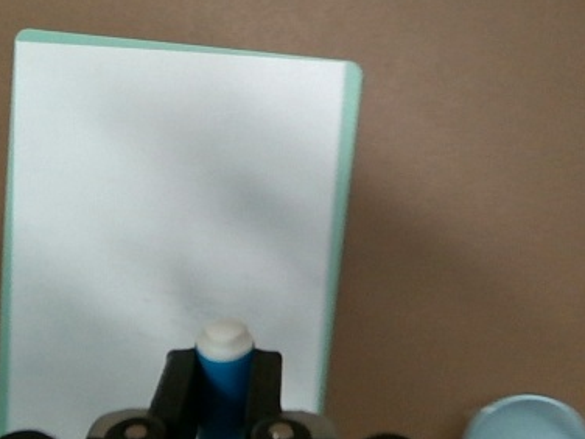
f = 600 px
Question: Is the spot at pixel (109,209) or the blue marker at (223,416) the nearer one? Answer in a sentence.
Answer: Of the spot at pixel (109,209) and the blue marker at (223,416), the one in front from the camera's view is the blue marker at (223,416).

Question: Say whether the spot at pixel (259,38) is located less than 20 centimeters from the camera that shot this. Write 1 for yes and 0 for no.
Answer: 0

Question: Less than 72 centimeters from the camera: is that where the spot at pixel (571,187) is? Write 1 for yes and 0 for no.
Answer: 1

